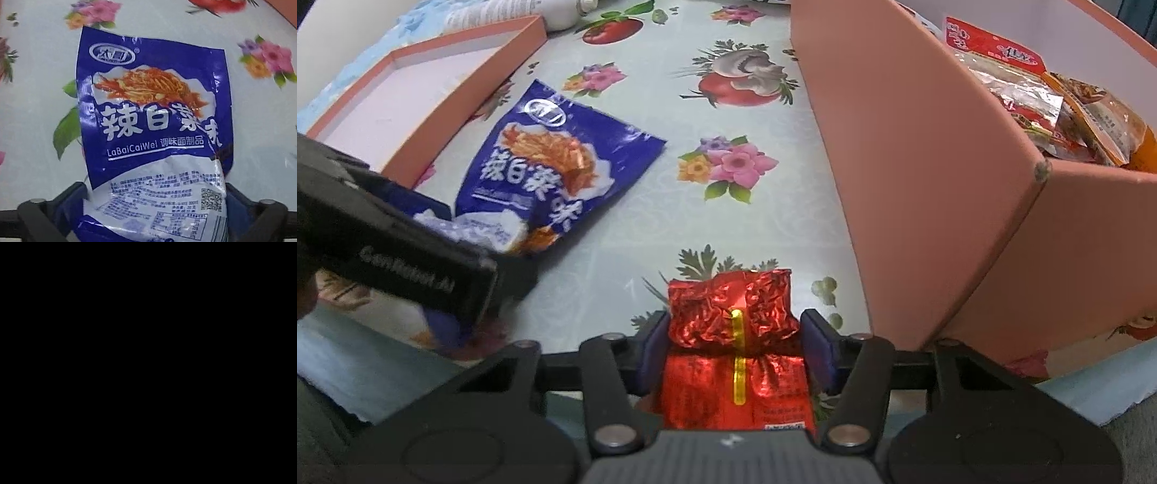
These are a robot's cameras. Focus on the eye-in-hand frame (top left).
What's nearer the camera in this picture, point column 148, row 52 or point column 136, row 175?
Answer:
Point column 136, row 175
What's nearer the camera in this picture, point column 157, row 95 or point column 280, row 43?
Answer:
Point column 157, row 95
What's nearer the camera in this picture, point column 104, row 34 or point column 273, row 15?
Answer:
Point column 104, row 34
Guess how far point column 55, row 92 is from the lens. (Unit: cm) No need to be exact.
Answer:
Roughly 20 cm
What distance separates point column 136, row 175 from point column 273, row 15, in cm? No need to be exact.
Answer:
Roughly 22 cm
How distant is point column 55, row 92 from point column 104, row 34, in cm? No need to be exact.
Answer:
Roughly 6 cm
